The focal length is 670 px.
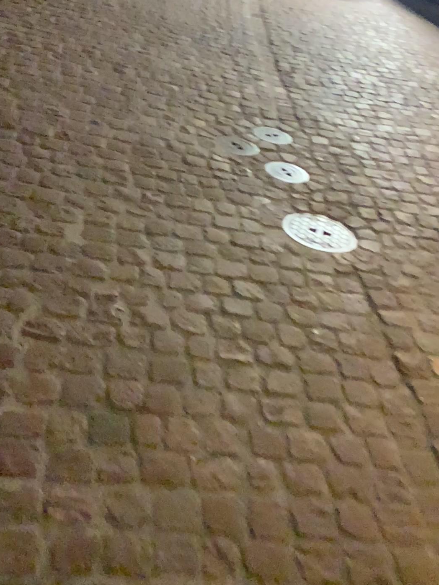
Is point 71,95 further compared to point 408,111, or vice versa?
point 408,111

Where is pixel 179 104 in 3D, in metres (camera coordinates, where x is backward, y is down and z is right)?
(-3.35, -0.96, -0.21)

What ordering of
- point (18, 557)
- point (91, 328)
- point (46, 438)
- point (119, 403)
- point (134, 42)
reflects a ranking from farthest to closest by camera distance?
point (134, 42), point (91, 328), point (119, 403), point (46, 438), point (18, 557)

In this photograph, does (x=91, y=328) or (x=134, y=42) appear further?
(x=134, y=42)

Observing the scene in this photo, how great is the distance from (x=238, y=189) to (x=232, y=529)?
63.4 inches

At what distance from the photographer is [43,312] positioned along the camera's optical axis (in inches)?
73.1

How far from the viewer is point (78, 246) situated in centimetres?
215

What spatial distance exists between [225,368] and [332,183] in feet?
4.78

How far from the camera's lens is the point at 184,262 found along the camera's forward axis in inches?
87.2

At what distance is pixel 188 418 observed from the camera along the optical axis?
1.66m

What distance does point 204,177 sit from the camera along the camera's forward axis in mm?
2765

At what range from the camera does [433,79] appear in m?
4.84

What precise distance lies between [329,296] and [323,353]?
12.3 inches

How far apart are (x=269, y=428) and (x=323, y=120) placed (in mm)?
2409

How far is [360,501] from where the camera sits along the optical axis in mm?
1556

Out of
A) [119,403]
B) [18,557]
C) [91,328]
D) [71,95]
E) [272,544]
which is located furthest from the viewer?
[71,95]

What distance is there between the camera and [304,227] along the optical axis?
2.60 metres

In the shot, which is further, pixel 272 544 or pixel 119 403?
pixel 119 403

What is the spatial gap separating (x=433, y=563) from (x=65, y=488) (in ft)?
2.63

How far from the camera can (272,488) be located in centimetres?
154

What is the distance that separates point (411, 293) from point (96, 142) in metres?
1.42

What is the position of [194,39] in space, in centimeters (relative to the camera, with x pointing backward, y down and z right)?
(-440, -171, -17)

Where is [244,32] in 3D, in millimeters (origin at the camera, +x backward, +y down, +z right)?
(-4860, -1939, 188)
